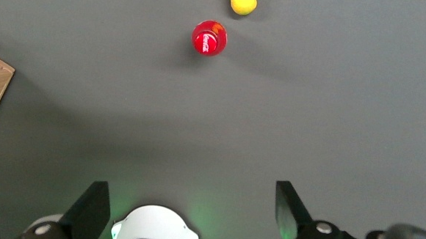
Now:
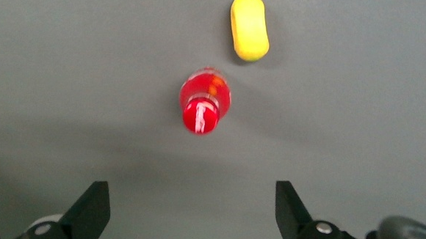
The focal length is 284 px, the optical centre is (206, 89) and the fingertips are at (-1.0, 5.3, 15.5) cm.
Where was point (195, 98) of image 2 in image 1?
[202, 31]
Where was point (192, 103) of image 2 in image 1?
[199, 34]
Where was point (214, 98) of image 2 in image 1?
[214, 33]
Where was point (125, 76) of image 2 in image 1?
[149, 28]
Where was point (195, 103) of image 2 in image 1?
[202, 34]
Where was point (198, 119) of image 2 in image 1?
[204, 43]
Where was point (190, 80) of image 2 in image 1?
[198, 25]
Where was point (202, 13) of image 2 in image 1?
out of view
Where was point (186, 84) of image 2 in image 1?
[195, 27]
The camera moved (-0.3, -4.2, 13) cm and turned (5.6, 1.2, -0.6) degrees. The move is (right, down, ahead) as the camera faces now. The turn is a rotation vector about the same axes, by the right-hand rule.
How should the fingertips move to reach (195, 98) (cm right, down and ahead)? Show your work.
Match in image 1: (202, 31)
Lens distortion: small
With the camera's turn undone = (202, 31) rotated by (-5.6, -1.2, 0.6) degrees = (197, 59)
Disparity in y = 59 - 98 = -39 px
Pixels from centre = 59 - 89 = -30 px
Depth = (focal length · move down - pixels from centre · move ahead) / disparity = (284 · (-4.2) - (-30) · 13) / (-39) = (-1192.8 - (-390)) / (-39) = -802.8 / (-39) = 20.6 cm
Right of the camera = (x - centre x) · depth / focal length = (195 - 206) · 20.6 / 284 = -0.8 cm
Down from the camera = (y - centre y) · depth / focal length = (98 - 89) · 20.6 / 284 = 0.7 cm
Offset = (right, down, depth) - fingertips = (-0.8, 0.7, 20.6) - (-1.0, 5.3, 15.5) = (0.2, -4.6, 5.1) cm
If I closed now, would that point be between the fingertips? no
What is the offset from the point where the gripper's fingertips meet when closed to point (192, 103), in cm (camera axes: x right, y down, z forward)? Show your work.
Match in image 1: (199, 34)
Lens distortion: small
With the camera's turn undone = (199, 34) rotated by (-5.6, -1.2, 0.6) degrees = (194, 62)
Disparity in y = 62 - 103 = -41 px
Pixels from centre = 62 - 89 = -27 px
Depth = (focal length · move down - pixels from centre · move ahead) / disparity = (284 · (-4.2) - (-27) · 13) / (-41) = (-1192.8 - (-351)) / (-41) = -841.8 / (-41) = 20.5 cm
Right of the camera = (x - centre x) · depth / focal length = (192 - 206) · 20.5 / 284 = -1.0 cm
Down from the camera = (y - centre y) · depth / focal length = (103 - 89) · 20.5 / 284 = 1.0 cm
Offset = (right, down, depth) - fingertips = (-1.0, 1.0, 20.5) - (-1.0, 5.3, 15.5) = (0.0, -4.3, 5.0) cm
If I closed now, would that point be between the fingertips? no
